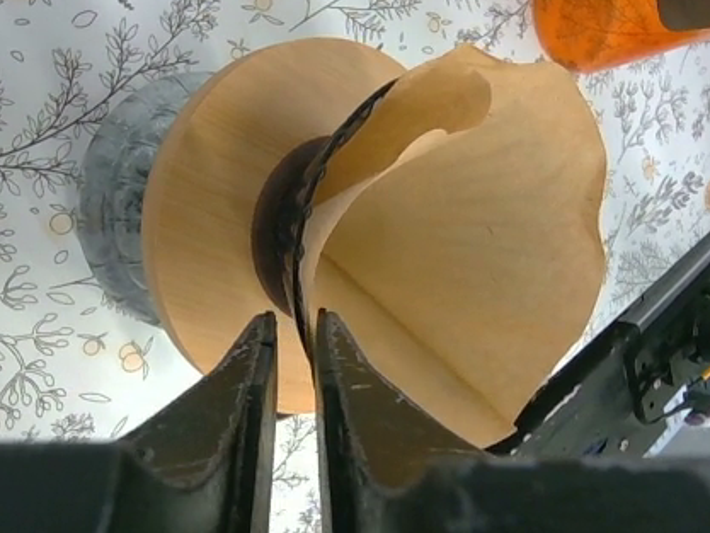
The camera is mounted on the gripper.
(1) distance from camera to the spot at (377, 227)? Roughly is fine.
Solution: 199 mm
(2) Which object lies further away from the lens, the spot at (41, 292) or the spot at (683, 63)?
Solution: the spot at (683, 63)
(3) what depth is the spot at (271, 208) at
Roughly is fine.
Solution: 185 mm
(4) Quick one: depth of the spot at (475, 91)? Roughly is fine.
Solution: 149 mm
